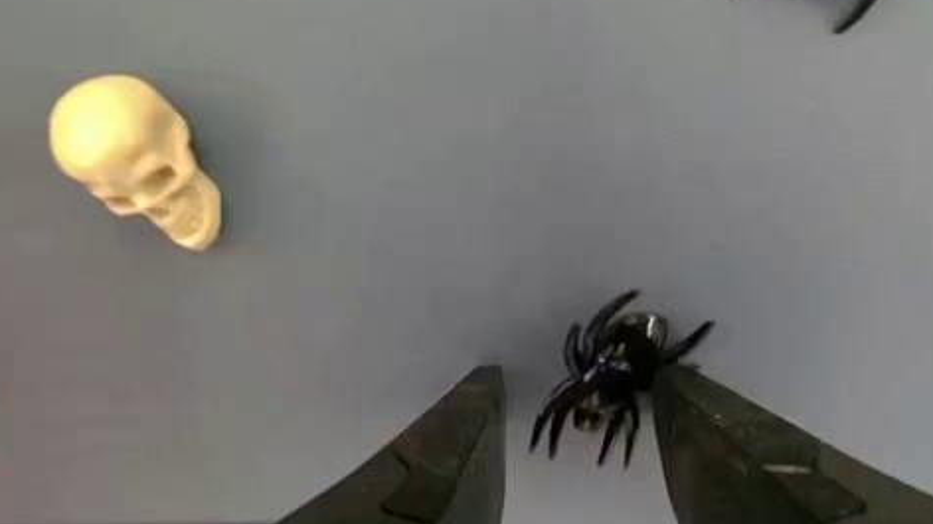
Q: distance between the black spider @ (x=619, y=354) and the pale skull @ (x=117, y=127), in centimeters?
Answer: Looks like 7.8 cm.
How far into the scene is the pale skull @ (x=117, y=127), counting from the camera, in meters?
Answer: The camera is 0.081 m from the pale skull @ (x=117, y=127).
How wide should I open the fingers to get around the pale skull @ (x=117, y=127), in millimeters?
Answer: 15 mm, roughly.
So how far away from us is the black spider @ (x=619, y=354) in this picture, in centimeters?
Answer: Approximately 10.5 cm.
